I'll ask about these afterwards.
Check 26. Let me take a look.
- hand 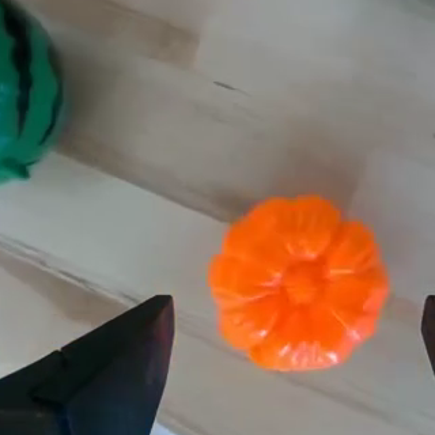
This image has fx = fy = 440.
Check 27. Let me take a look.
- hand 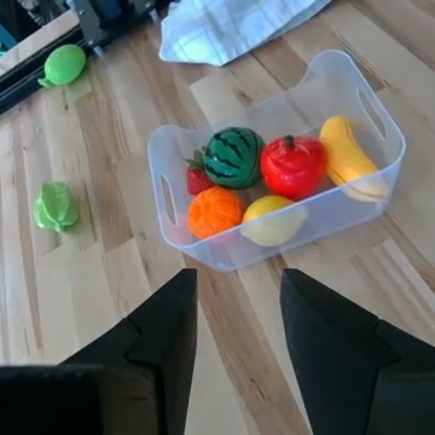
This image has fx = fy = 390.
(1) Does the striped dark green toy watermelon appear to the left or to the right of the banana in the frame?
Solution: left
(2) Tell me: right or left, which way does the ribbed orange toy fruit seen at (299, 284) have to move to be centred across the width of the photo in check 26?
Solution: left
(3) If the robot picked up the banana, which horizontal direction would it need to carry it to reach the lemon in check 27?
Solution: left
